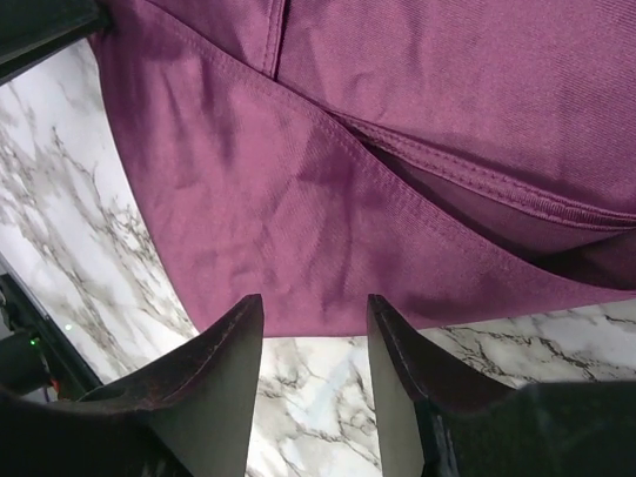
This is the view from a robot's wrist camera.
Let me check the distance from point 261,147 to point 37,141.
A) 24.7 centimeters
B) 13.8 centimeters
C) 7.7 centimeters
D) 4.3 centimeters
A
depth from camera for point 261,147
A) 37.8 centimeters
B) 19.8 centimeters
B
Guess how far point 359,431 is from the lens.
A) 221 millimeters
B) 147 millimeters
A
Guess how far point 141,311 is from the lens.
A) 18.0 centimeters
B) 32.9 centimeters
B
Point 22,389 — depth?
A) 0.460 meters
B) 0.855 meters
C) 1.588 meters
A
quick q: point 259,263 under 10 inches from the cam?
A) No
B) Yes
B
